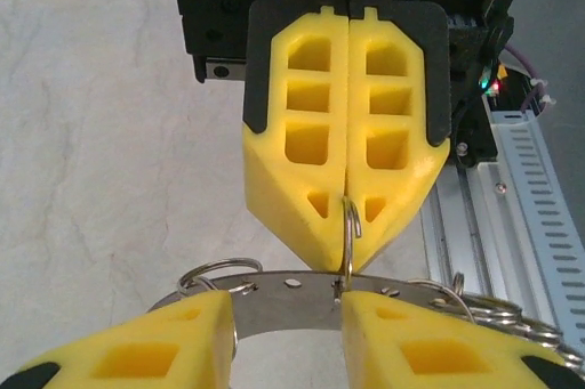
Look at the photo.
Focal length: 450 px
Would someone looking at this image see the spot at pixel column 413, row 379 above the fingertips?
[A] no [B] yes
[A] no
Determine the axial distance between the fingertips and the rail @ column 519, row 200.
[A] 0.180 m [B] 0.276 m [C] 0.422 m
[B] 0.276 m
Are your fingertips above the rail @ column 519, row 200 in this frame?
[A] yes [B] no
[B] no
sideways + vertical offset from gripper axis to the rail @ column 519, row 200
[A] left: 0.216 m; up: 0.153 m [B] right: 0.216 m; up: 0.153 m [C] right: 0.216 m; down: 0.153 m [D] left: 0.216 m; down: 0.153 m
[C] right: 0.216 m; down: 0.153 m
